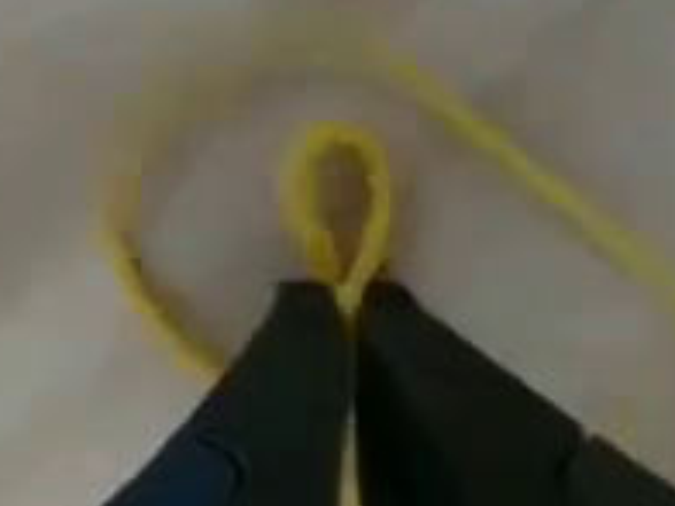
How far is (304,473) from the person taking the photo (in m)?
0.07

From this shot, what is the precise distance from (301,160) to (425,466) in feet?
0.10

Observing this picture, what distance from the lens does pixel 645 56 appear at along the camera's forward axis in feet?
0.32

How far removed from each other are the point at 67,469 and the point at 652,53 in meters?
0.07

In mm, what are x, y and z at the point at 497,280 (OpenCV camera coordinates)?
(14, 2, 103)

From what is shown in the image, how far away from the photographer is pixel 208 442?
0.242 ft

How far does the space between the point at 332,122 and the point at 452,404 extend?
0.095 ft

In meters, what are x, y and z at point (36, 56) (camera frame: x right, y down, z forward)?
(-0.027, -0.018, 0.097)

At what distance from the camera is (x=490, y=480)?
71mm

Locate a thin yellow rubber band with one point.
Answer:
(638, 263)

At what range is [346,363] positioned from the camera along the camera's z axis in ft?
0.30

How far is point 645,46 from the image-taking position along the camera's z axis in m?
0.10

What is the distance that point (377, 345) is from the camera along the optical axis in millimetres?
93

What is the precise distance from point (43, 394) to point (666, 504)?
0.06 m

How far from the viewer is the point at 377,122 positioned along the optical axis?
0.322 ft
